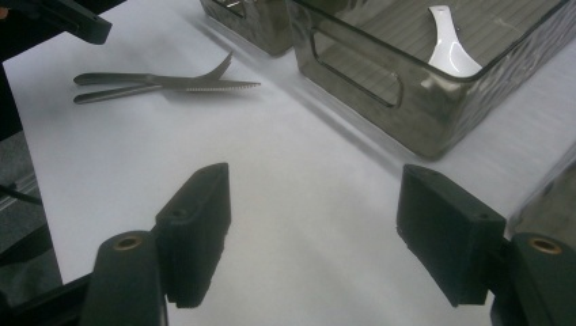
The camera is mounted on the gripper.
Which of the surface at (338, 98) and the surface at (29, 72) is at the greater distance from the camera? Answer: The surface at (29, 72)
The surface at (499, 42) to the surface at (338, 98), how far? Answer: 146 millimeters
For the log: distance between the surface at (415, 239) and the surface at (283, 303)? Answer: 110 millimeters
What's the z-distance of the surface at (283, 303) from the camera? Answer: 174 millimeters
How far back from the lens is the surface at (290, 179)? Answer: 218 millimeters
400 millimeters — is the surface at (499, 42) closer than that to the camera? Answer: Yep
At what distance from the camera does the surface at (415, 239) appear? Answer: 91 millimeters
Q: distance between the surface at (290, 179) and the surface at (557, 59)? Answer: 232 millimeters
